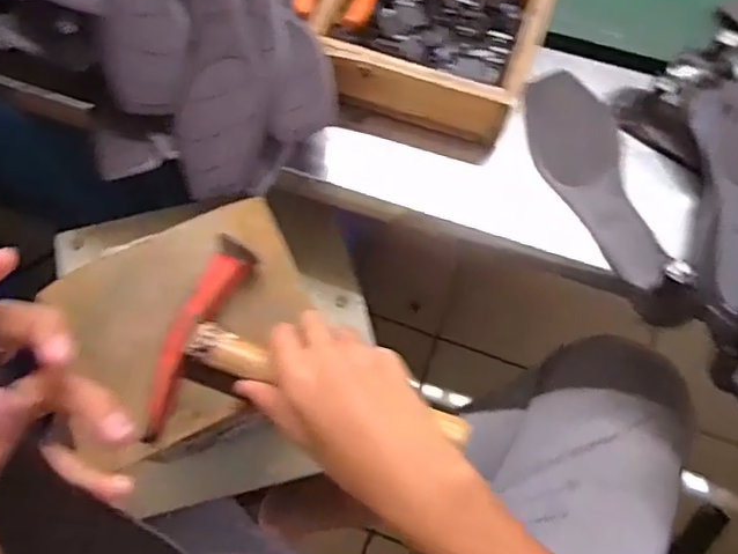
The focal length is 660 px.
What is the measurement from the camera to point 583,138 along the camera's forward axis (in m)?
0.563

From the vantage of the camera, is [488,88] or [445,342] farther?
[445,342]

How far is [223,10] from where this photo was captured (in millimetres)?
510

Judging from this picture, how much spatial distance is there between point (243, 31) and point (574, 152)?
29.1cm

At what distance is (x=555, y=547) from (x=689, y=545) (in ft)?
2.605

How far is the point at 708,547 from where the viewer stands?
1.217m

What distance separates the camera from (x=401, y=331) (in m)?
1.307

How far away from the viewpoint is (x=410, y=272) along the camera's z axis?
1277mm

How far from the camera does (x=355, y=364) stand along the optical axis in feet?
1.304

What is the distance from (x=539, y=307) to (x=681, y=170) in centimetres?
70.9

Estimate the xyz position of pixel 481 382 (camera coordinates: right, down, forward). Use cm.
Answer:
(21.1, 19.8, 128.9)

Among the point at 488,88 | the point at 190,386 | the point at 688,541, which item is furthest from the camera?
the point at 688,541

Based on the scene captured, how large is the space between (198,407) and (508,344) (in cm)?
89.0

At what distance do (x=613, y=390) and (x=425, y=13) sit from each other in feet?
1.272

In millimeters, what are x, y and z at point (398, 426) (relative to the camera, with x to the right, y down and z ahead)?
(16, 85, 384)

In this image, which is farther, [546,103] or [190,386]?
[546,103]

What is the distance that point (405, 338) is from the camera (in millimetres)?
1310

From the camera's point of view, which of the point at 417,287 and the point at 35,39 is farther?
the point at 417,287

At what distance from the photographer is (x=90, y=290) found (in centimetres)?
47.0

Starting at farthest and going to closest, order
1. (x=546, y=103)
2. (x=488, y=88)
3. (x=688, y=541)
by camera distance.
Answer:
(x=688, y=541) → (x=546, y=103) → (x=488, y=88)

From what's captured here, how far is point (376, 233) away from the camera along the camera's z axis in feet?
4.162

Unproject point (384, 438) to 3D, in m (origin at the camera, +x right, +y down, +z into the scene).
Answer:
(0.008, 0.091, 0.379)

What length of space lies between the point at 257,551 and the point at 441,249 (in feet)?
2.427
